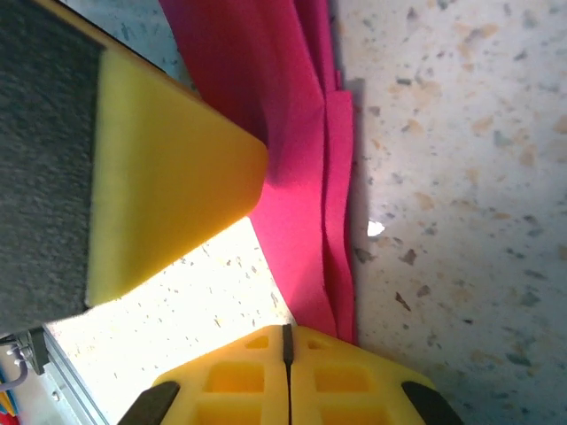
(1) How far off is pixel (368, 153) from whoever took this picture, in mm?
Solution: 66
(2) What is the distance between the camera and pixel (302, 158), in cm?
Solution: 7.2
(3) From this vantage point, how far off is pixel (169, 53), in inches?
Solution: 3.7
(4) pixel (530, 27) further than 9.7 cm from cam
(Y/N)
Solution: N
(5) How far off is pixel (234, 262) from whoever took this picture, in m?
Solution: 0.102
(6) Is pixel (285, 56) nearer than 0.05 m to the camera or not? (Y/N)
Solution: N
